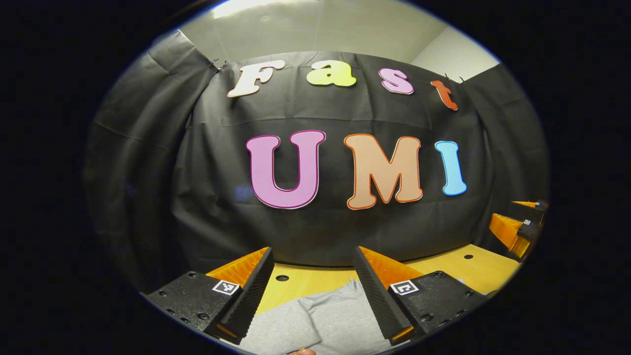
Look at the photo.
Can you tell how far the spot at (238,240) is from the camera, in millimetres?

591

Can you tell how far the spot at (348,233) is from the camera, in millimetres?

568

Can you tell how far the spot at (183,195) is from the camera, in millimetres?

517

Can you tell how far the spot at (392,254) is from the camera, in millimetres?

531

Can you tell how far the spot at (366,283) is from the camera, in millimetres?

89

Can you tell how far the spot at (336,100) is from the camera, in millimetres?

595

Can you tell how far the spot at (313,123) is from the camera, in millimetres?

588

Now find how far the spot at (313,123) is from the spot at (183,195). Report lengths in millimetres.

671

